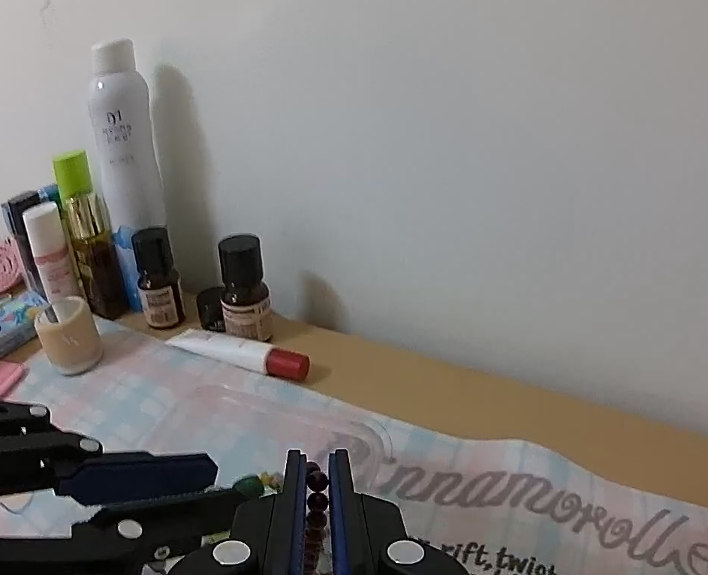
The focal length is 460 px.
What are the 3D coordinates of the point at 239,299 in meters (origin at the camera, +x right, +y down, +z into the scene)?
(-0.081, 0.007, 0.321)

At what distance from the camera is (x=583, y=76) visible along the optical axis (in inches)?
9.37

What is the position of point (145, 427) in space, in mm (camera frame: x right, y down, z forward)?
(-131, 85, 259)

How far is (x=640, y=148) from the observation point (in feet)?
0.781

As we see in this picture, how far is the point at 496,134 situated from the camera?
0.887ft

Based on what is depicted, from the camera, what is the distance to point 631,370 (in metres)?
0.289

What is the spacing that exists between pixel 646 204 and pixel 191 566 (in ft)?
0.984

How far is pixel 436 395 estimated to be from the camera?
300 mm

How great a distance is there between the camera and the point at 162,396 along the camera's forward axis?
28.4 centimetres

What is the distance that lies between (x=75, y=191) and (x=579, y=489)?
430mm

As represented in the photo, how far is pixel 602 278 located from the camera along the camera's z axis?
0.277m

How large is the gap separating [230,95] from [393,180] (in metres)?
0.140

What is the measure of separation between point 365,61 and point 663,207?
0.211 metres

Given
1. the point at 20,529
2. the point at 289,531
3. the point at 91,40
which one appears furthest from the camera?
the point at 91,40

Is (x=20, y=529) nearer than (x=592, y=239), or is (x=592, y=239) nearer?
(x=20, y=529)

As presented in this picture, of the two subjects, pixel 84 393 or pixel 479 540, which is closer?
pixel 479 540

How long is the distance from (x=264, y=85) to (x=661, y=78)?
268mm

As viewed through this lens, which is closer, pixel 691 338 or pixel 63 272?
pixel 691 338

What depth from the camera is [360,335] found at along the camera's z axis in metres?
0.369

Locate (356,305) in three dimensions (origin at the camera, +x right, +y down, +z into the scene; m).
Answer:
(0.002, 0.014, 0.360)

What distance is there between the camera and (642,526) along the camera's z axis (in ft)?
0.656

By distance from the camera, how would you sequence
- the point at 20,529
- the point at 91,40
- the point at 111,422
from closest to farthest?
the point at 20,529 < the point at 111,422 < the point at 91,40

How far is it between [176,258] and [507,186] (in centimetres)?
29.2
